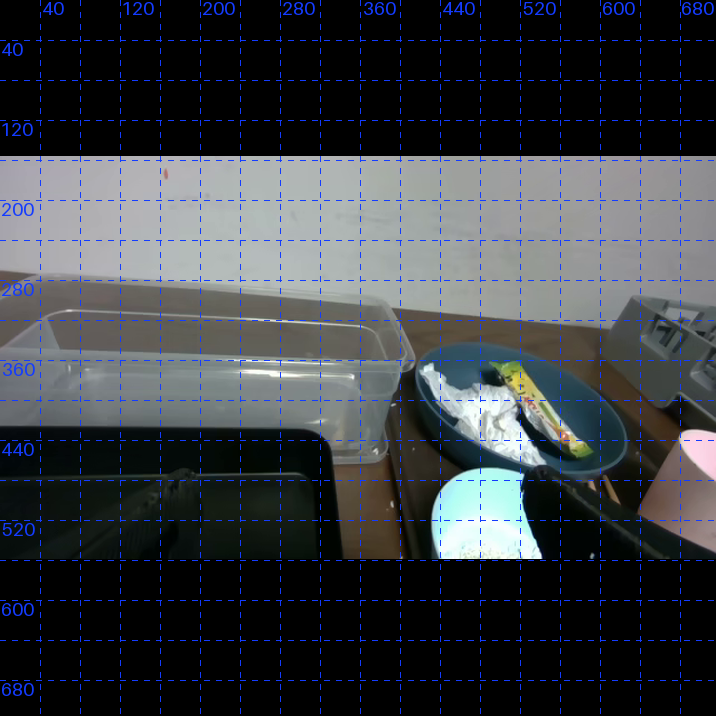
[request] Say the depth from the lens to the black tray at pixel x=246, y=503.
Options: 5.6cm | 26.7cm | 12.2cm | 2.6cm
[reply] 26.7cm
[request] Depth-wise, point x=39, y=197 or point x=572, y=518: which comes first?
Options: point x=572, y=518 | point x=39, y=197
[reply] point x=572, y=518
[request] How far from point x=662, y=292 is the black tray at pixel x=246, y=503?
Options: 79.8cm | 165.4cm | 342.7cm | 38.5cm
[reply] 79.8cm
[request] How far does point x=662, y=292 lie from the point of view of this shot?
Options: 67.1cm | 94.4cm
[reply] 67.1cm
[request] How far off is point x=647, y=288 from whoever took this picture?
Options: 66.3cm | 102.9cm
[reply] 66.3cm
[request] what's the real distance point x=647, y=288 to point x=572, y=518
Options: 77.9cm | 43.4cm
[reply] 77.9cm
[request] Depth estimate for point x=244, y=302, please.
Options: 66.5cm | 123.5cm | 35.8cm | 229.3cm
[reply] 35.8cm
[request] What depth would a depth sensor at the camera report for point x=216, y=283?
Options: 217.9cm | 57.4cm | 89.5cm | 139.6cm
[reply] 57.4cm
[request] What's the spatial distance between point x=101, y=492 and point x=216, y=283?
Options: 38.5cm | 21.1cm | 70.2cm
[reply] 38.5cm
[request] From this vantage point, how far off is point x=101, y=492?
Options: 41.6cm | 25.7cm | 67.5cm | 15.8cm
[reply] 25.7cm
